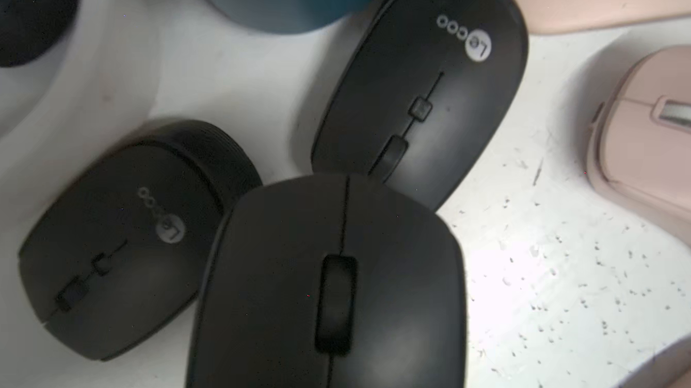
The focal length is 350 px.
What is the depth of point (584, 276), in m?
0.15
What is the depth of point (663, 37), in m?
0.15
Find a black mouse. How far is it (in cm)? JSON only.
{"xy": [432, 76], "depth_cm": 11.7}
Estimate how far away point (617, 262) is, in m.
0.15
